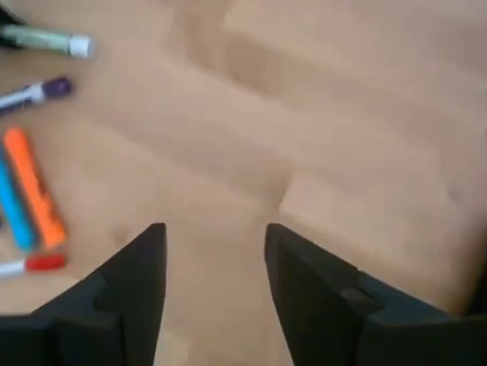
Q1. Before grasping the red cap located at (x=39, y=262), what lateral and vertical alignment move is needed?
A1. 15.2cm to the left, 13.6cm down.

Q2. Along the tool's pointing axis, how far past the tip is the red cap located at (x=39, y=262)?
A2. 18.8cm.

